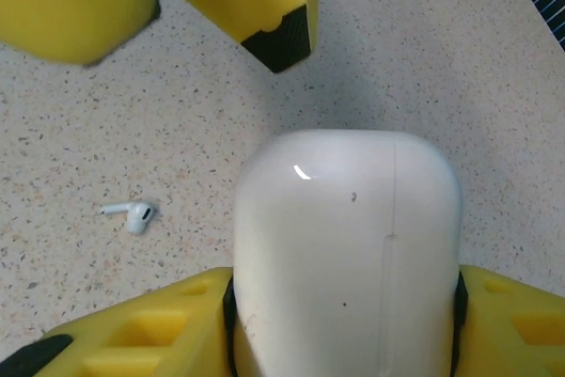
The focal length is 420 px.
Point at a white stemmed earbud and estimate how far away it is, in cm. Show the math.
Position in the image: (140, 210)
Edges: (129, 202), (129, 232)
Span in pixels = 232 - 202 = 30 px
True span ≈ 2.0 cm
Distance = focal length · true span / span in pixels = 420 · 2.0 / 30 = 28.0 cm
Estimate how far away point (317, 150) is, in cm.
7.4
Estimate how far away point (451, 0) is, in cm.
54.4
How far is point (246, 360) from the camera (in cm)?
7.5
